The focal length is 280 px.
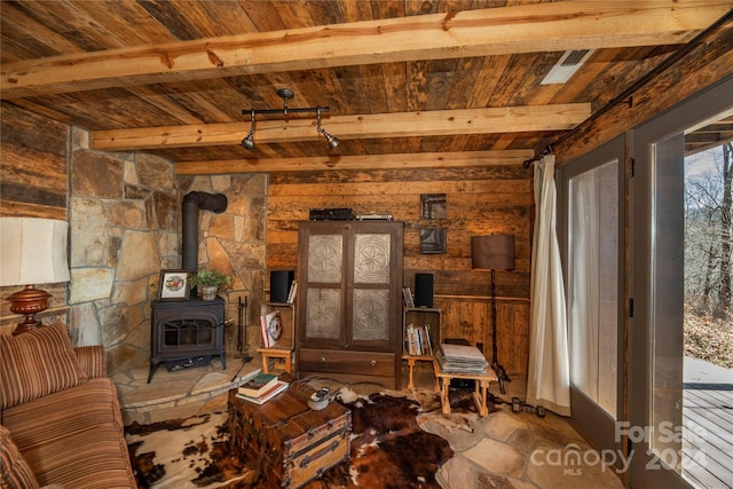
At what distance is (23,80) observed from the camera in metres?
1.61

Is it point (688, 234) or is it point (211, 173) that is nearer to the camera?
point (688, 234)

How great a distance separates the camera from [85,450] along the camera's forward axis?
1289 millimetres

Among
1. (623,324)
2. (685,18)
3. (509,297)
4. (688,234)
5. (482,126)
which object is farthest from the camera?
(509,297)

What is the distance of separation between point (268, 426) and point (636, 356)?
2.17m

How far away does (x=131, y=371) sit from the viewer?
9.22 ft

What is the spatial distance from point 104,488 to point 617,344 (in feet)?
9.06

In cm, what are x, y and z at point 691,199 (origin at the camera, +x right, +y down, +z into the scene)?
(160, -22, 137)

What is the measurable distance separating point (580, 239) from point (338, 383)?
256 centimetres

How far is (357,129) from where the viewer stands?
2.23 metres

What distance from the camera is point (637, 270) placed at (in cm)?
162

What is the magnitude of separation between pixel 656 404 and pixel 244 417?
240 centimetres

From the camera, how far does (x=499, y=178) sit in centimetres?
307

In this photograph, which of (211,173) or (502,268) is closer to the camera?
(502,268)

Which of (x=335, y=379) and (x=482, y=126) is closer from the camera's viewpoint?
(x=482, y=126)

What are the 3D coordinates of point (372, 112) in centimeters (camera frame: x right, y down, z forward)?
(5, -105, 221)

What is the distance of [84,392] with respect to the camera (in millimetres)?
1698

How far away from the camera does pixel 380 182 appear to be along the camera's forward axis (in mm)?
3262

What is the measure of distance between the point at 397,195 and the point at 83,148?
3.04 metres

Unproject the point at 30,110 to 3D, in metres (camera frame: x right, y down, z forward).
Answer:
(-2.60, -1.03, 2.15)

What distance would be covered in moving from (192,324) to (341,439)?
205 cm

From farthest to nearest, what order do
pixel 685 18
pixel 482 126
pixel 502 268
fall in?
1. pixel 502 268
2. pixel 482 126
3. pixel 685 18

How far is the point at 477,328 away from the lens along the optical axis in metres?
3.09
